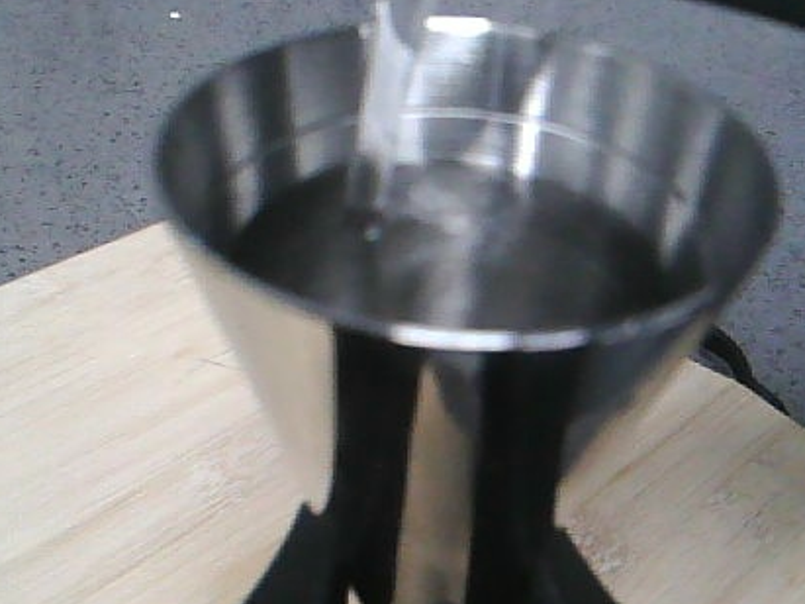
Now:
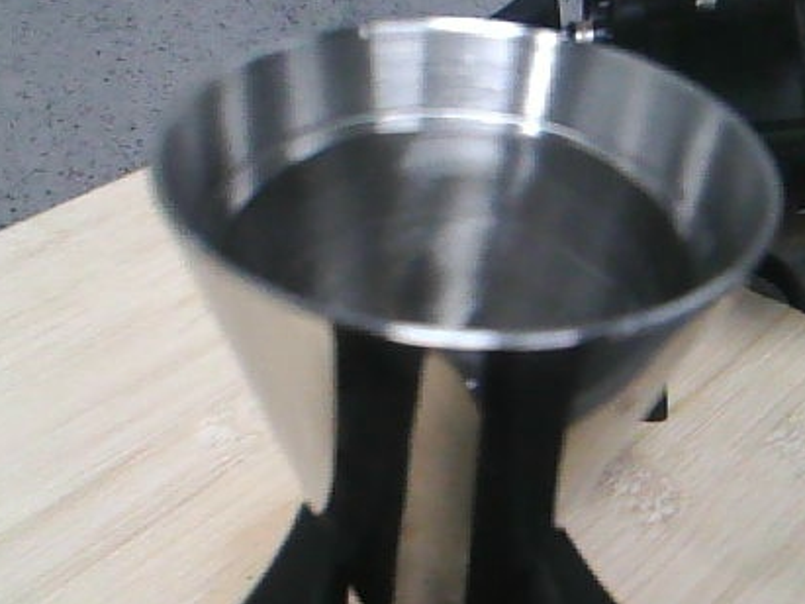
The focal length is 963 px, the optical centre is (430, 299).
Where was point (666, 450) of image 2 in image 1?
[617, 508]
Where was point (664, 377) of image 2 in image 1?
moved
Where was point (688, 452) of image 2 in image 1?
[637, 510]
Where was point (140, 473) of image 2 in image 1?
[136, 511]
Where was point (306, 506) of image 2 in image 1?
on the gripper
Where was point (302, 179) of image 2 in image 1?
moved
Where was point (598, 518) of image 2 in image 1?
hidden
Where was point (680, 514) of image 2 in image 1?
[627, 567]
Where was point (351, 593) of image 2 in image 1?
on the gripper
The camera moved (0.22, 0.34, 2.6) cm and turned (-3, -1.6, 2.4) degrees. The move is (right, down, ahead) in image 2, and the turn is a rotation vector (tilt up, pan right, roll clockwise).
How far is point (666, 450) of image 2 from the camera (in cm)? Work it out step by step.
Same point in image 1: (617, 508)
Lens distortion: small
Without the rotation = (617, 508) rotated by (3, 1.6, -2.4) degrees = (651, 448)
Shift in x = 651 - 666 = -15 px
Pixels from centre = 651 - 430 = 221 px
Depth = (focal length * move right - pixels from centre * move ahead) / shift = (963 * 0.22 - 221 * 2.6) / (-15) = (211.86 - 574.6) / (-15) = -362.74 / (-15) = 24.2 cm
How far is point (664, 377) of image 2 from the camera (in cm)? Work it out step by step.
Same point in image 1: it moved, so can't triangulate
Depth by eye ~ 7.7 cm
